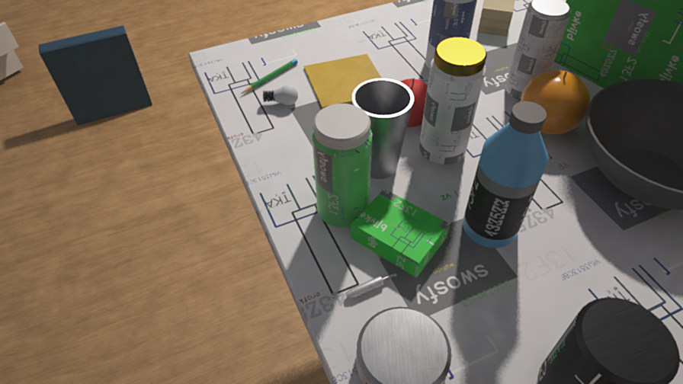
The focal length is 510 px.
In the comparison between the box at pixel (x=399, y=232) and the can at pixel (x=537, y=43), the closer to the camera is the box.
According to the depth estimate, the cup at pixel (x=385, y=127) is 56.2 centimetres from the camera.
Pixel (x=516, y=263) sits 55.6 centimetres from the camera.
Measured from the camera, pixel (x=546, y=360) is 45.3 centimetres away.
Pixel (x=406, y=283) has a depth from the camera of 54.1 centimetres.
